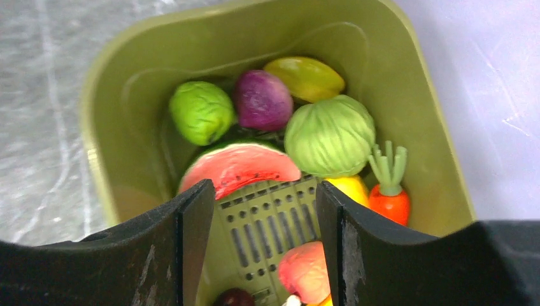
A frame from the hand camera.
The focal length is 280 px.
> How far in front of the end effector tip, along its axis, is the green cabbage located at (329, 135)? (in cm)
The approach-axis offset between the TCP and the green cabbage located at (329, 135) is 10.4 cm.
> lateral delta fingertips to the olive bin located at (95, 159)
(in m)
With respect to the gripper tips, the lateral displacement of the olive bin located at (95, 159) is 0.120 m left.
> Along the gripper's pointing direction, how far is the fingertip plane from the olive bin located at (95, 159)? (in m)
Ignoring sideways offset, the olive bin located at (95, 159) is ahead of the fingertips along the gripper's pointing direction by 0.037 m.
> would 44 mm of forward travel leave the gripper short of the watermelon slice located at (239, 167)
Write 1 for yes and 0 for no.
1
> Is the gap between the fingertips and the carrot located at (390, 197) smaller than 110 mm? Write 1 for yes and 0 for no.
0
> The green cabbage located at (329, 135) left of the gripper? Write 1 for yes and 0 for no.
0
